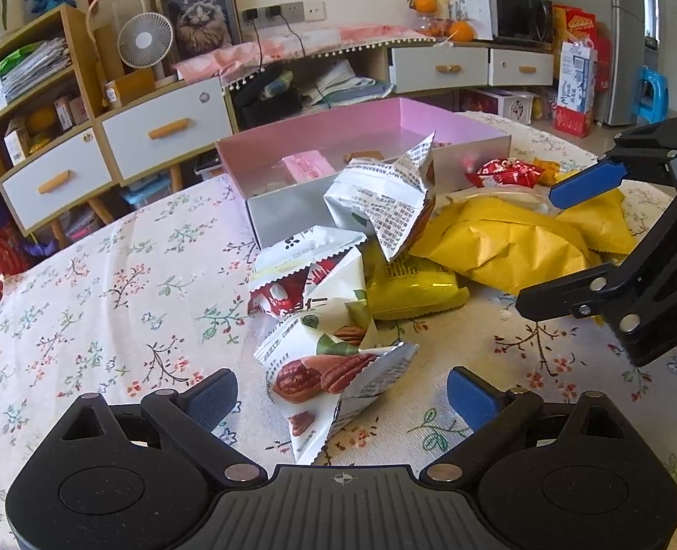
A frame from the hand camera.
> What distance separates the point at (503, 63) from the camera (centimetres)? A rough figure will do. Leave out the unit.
113
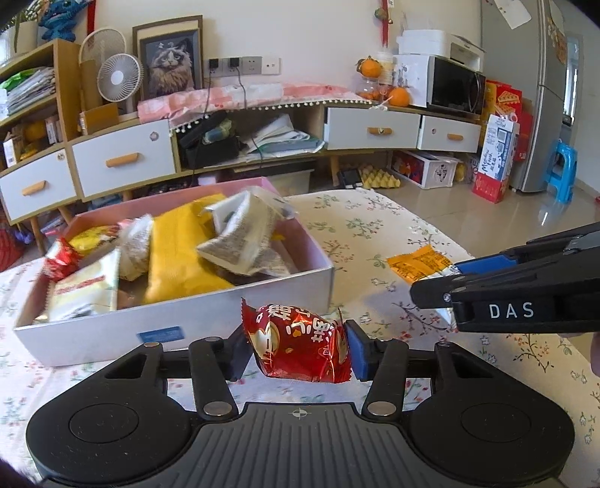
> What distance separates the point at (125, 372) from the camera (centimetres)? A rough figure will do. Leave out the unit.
7
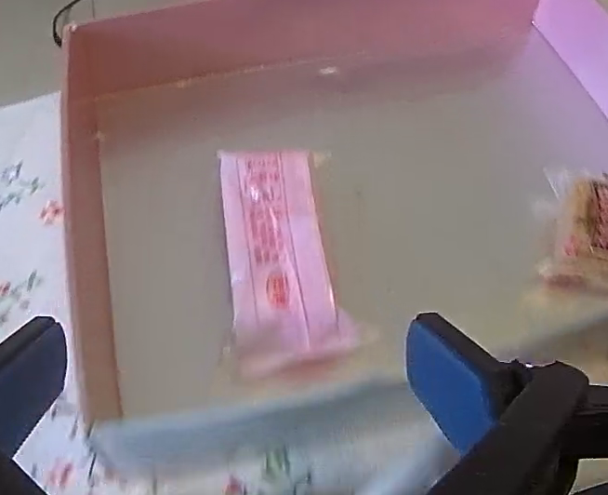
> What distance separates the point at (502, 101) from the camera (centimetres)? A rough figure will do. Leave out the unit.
33
